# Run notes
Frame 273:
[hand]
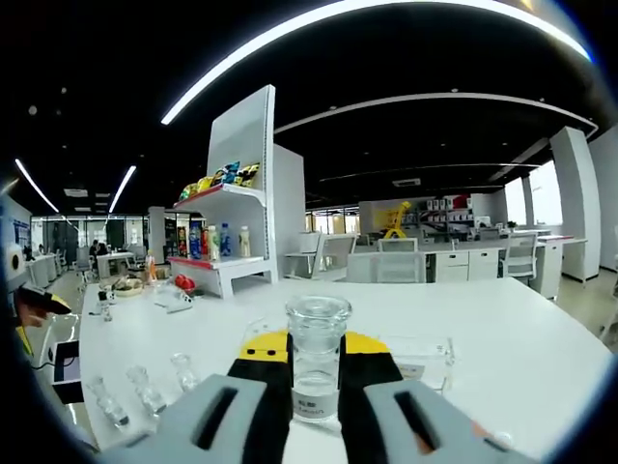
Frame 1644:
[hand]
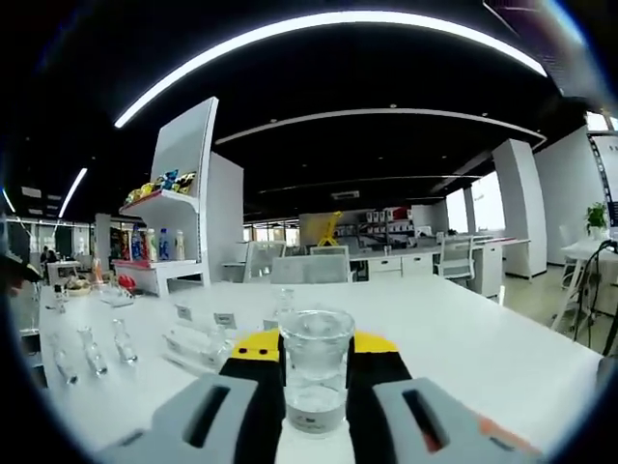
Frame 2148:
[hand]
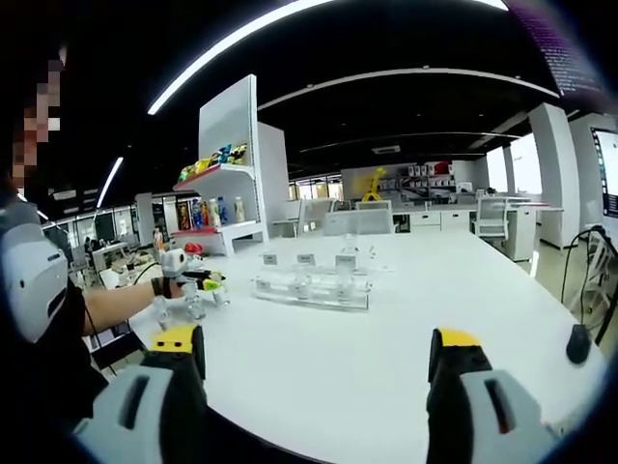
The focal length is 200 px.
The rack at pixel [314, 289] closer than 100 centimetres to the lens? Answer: Yep
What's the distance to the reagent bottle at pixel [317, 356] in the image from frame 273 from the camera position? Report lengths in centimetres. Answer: Approx. 9.7 centimetres
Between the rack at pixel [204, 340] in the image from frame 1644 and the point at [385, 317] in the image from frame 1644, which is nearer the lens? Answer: The rack at pixel [204, 340] in the image from frame 1644
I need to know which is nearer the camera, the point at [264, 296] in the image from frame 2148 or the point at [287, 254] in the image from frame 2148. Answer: The point at [264, 296] in the image from frame 2148
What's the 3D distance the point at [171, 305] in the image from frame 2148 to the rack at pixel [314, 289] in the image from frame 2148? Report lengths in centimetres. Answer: Approx. 45.9 centimetres
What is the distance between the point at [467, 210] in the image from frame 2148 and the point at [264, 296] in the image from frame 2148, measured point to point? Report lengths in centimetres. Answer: Approx. 250.8 centimetres
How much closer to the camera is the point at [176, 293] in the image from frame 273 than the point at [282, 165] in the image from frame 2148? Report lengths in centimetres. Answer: 292.1 centimetres
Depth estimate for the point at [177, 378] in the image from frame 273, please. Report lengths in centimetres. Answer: Approx. 26.6 centimetres
